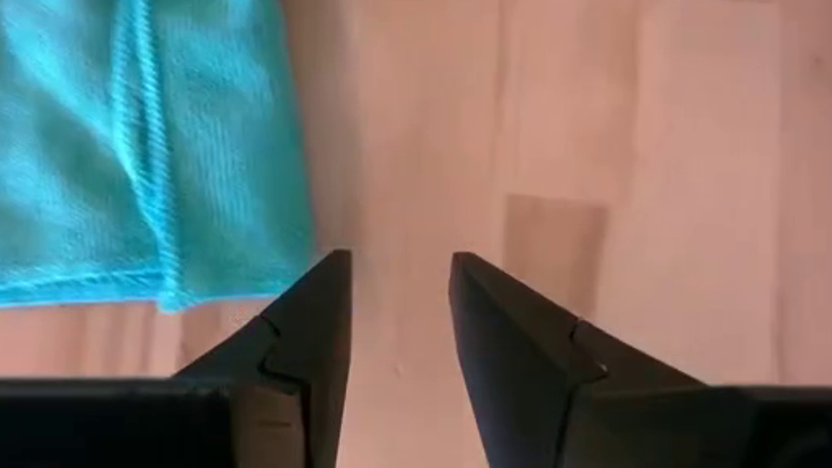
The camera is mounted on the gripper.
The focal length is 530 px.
1. The teal towel near <72, 168> sideways from the fingers: how far? Report lengths in centimeters. Number only. Use signs: + is right.
-9.5
2. How far in front of the tool tip does the teal towel near <72, 168> sit along the tool axis, ignoring sideways offset? Report lengths in centimeters. Number only.
4.7
3. in gripper frame, up/down to the teal towel near <72, 168>? Report lengths in centimeters. Number only. Positive means up.
0.9
